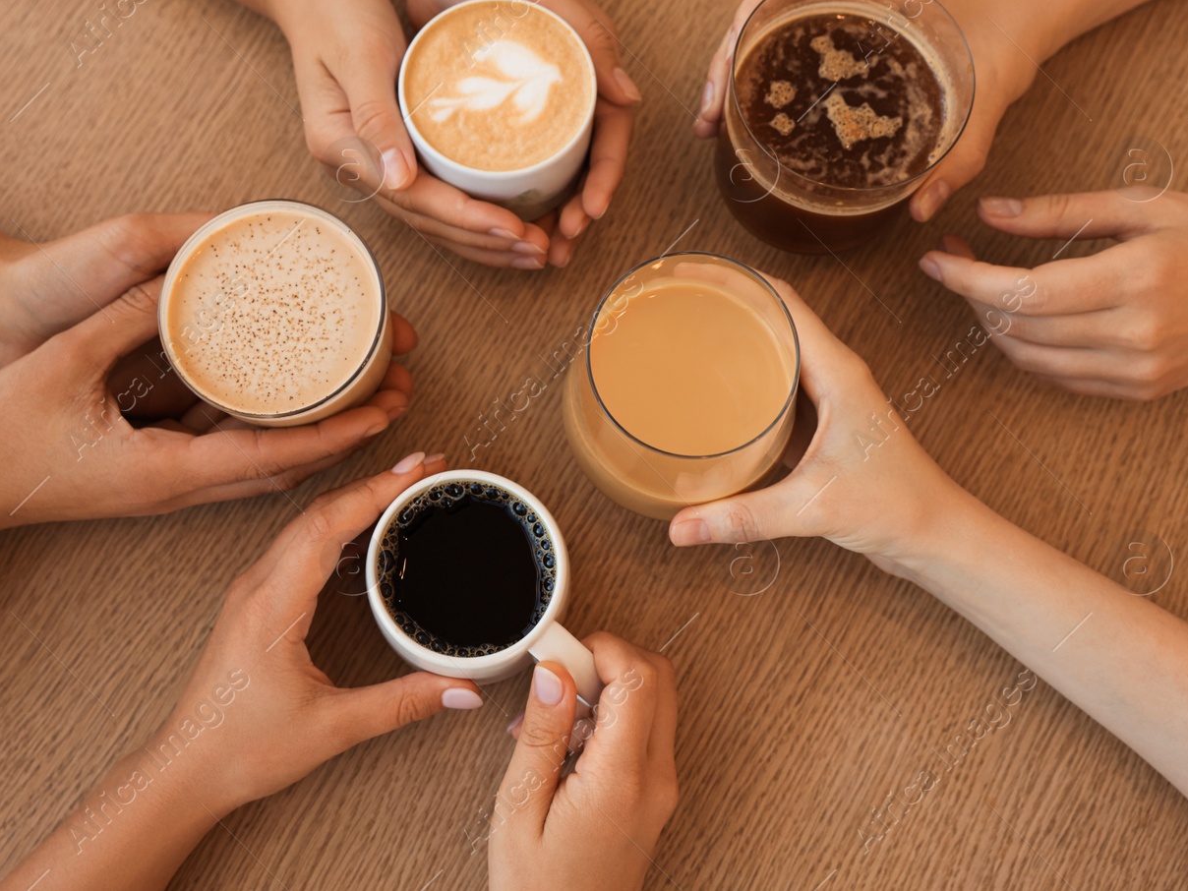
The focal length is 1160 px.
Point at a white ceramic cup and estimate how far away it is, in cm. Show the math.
Pixel: (522, 649)
Edges: (384, 513), (597, 702)
Span in pixels = sqrt((597 - 384)^2 + (702 - 513)^2) = 285 px
True span: about 9.9 cm
Distance = focal length * true span / span in pixels = 1160 * 9.9 / 285 = 40.3 cm
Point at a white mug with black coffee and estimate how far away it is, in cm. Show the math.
Pixel: (475, 580)
Edges: (392, 502), (594, 702)
Span in pixels = sqrt((594 - 392)^2 + (702 - 502)^2) = 284 px
True span: about 10.4 cm
Distance = focal length * true span / span in pixels = 1160 * 10.4 / 284 = 42.5 cm
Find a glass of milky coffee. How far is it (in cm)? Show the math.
Pixel: (683, 385)
Edges: (633, 510), (735, 262)
Span in pixels = sqrt((735 - 633)^2 + (510 - 262)^2) = 268 px
True span: about 9.9 cm
Distance = focal length * true span / span in pixels = 1160 * 9.9 / 268 = 42.9 cm
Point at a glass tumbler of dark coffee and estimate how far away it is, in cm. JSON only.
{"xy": [838, 108], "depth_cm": 43.1}
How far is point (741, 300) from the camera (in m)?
0.429
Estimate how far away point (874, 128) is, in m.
0.430
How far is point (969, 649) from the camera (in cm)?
44.9
